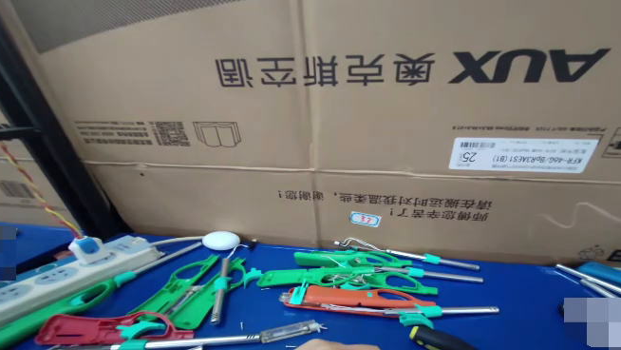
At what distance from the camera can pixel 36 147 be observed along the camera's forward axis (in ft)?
1.626

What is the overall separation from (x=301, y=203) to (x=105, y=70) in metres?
0.312

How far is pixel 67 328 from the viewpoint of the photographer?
0.322 metres

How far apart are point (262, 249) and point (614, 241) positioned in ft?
1.648

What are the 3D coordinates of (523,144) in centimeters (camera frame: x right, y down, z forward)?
(23.5, -4.5, 32.4)

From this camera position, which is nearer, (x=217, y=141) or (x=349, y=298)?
(x=349, y=298)

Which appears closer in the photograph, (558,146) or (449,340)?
(449,340)

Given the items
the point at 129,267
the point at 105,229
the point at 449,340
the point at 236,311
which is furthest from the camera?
the point at 105,229

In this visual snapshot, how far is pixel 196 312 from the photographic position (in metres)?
0.331

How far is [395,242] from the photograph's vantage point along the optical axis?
0.429 meters

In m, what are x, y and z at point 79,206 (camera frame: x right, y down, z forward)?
(-0.367, 0.072, 0.536)

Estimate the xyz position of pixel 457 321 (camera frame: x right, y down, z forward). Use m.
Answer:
(0.160, 0.209, 0.284)

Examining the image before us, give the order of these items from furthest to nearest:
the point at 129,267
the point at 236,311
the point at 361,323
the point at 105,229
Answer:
the point at 105,229 → the point at 129,267 → the point at 236,311 → the point at 361,323

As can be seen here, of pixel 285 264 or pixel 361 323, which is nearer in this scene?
pixel 361 323

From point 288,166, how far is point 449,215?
23.3cm

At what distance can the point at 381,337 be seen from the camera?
0.876 feet

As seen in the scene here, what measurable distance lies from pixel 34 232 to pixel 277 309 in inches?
22.03

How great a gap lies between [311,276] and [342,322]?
8.9 cm

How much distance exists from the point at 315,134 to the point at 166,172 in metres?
0.243

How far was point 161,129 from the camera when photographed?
0.449 m

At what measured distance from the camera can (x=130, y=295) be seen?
15.44 inches

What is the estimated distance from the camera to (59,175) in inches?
20.22

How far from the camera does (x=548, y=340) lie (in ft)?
0.838
